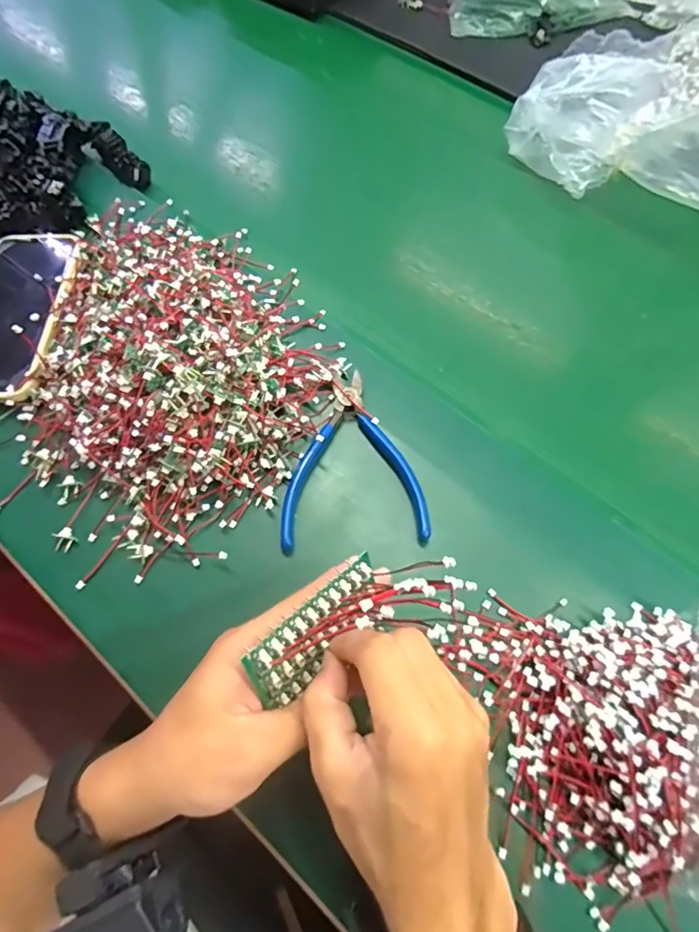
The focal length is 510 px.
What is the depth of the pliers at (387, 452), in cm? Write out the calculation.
Edge pixels: (355, 370), (286, 555)
Physical span parallel to the image plane ≈ 14.6 cm
Apparent span = sqrt((355 - 286)^2 + (555 - 370)^2) = 197 px
Depth = focal length * physical span / apparent span = 510 * 14.6 / 197 = 37.8 cm
